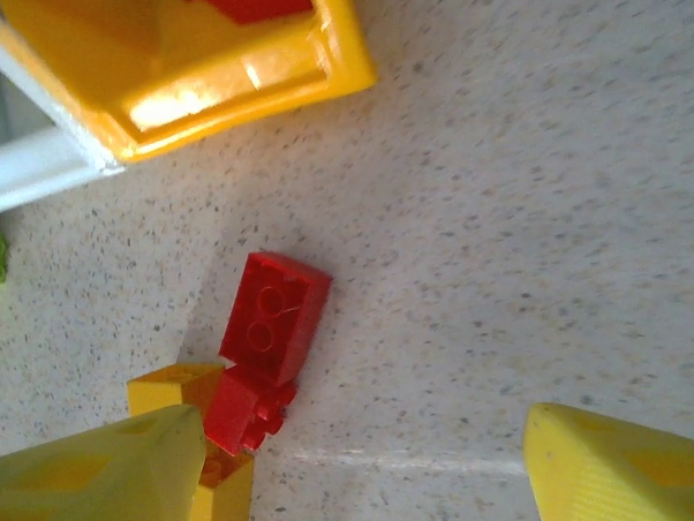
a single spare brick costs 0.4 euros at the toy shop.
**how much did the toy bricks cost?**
can't tell from the photo

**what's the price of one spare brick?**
0.4 euros

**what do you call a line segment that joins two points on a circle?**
it's called a chord.

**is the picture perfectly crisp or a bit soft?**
a bit soft and grainy

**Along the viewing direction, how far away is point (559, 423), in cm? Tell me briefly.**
7.8 centimetres.

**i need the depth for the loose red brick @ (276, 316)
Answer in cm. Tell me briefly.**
Close to 18.7 centimetres.

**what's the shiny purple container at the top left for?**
it's not purple, it's yellow-orange

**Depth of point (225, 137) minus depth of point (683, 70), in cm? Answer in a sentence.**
It's 6.8 centimetres farther away.

